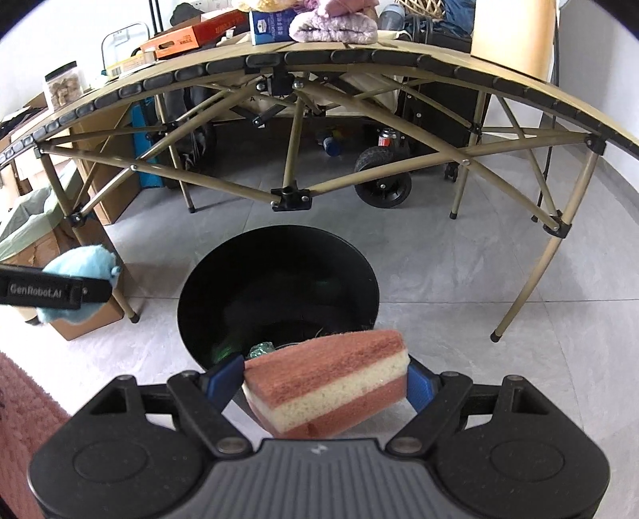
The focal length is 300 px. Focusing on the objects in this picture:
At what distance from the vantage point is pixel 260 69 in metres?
0.174

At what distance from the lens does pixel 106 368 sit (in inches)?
20.70

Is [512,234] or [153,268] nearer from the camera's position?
[153,268]

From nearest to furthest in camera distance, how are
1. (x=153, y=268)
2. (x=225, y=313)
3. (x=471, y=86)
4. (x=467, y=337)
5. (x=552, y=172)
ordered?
(x=471, y=86) → (x=225, y=313) → (x=467, y=337) → (x=153, y=268) → (x=552, y=172)

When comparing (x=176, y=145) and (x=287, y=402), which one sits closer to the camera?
(x=287, y=402)

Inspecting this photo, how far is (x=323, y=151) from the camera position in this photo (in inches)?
44.41

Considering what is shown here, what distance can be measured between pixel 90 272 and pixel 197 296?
0.161 meters

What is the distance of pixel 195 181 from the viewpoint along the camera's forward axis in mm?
324

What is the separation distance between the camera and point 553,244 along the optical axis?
354mm

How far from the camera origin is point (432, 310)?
62.1 centimetres

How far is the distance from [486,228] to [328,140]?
0.681 m

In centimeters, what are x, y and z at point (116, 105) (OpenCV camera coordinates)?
(-18.6, -16.5, 18.3)

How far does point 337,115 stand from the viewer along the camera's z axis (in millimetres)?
712

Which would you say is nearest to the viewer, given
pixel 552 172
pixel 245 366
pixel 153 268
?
pixel 245 366

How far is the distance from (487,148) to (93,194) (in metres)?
1.087

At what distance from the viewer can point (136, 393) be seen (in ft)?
0.238

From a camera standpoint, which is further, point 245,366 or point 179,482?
point 245,366

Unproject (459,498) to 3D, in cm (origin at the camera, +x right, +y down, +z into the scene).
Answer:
(2.4, 3.6, 3.8)

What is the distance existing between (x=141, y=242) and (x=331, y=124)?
911 millimetres

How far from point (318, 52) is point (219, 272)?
0.926 ft

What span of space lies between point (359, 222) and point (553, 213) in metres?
0.538

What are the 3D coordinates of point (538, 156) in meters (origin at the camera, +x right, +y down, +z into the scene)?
(1.222, -0.740, 1.214)

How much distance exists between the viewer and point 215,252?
349 millimetres
